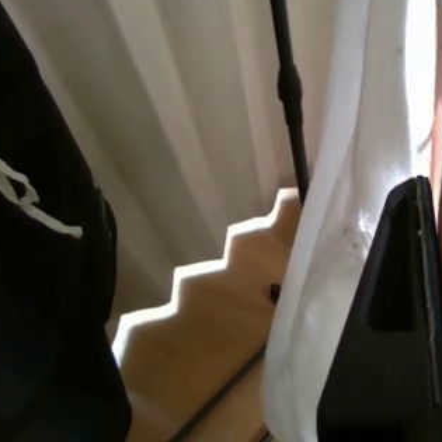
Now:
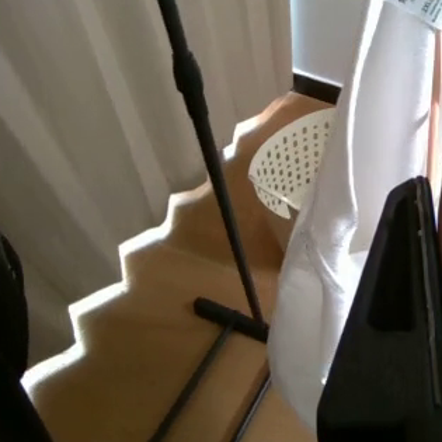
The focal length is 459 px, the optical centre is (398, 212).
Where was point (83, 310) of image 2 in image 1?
[184, 273]
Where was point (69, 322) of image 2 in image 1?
[171, 280]
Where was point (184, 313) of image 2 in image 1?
[262, 295]
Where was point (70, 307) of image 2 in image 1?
[174, 268]
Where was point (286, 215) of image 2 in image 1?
hidden
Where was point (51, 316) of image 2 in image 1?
[158, 272]
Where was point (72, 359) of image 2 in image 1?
[166, 314]
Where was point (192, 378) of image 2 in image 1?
[257, 358]
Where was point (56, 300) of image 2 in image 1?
[164, 260]
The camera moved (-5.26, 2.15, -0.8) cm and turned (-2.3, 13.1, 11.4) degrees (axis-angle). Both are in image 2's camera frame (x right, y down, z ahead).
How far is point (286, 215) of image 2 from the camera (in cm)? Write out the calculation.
In image 1: hidden, so can't triangulate
Depth ≈ 117.1 cm
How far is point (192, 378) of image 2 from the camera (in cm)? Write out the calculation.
In image 1: (257, 358)
Lens distortion: small
Corrected for the turn = (257, 358) rotated by (2.3, -13.1, -11.4) degrees = (169, 389)
Shift in x = 169 − 192 = -23 px
Pixels from centre = 169 − 398 = -229 px
Depth = (focal length × move right − pixels from centre × move ahead) / shift = (459 × (-5.26) − (-229) × (-0.8)) / (-23) = (-2414.34 − 183.2) / (-23) = -2597.54 / (-23) = 112.9 cm
